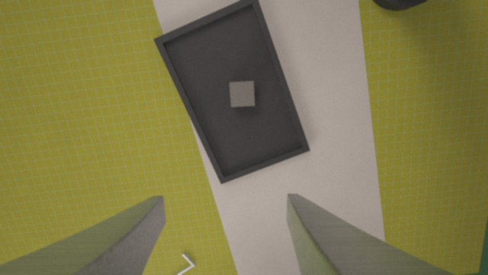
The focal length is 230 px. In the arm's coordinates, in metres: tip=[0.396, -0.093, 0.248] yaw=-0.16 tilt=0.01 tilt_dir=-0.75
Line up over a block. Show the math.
Block: at (242, 93)
Spot straight below the gripper: (234, 129)
Error right in the image ≈ 0.011 m
Error up in the image ≈ 0.047 m
Image right, in the arm's axes = (cos(yaw), sin(yaw)) = (cos(-0.16), sin(-0.16)) = (0.987, -0.159)
Image up, in the arm's axes = (-sin(yaw), cos(yaw)) = (0.159, 0.987)
Move = error right × image right + error up × image up = 0.011 × (0.987, -0.159) + 0.047 × (0.159, 0.987) = (0.018, 0.045) m
Goal = tip + move = (0.396, -0.093) + (0.018, 0.045) = (0.414, -0.048) m
Length of the move = √(0.018² + 0.045²) = 0.048 m
Lined up before the move (within 0.02 m)? 0.048 ≥ 0.02, so no
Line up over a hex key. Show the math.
Hex key: at (188, 266)
Spot straight below the gripper: (234, 129)
Error right in the image ≈ -0.074 m
Error up in the image ≈ -0.211 m
Image right, in the arm's axes = (cos(yaw), sin(yaw)) = (cos(-0.16), sin(-0.16)) = (0.987, -0.159)
Image up, in the arm's axes = (-sin(yaw), cos(yaw)) = (0.159, 0.987)
Move = error right × image right + error up × image up = -0.074 × (0.987, -0.159) + (-0.211) × (0.159, 0.987) = (-0.107, -0.196) m
Goal = tip + move = (0.396, -0.093) + (-0.107, -0.196) = (0.289, -0.289) m
Length of the move = √((-0.107)² + (-0.196)²) = 0.223 m
Lined up before the move (within 0.02 m)? 0.223 ≥ 0.02, so no
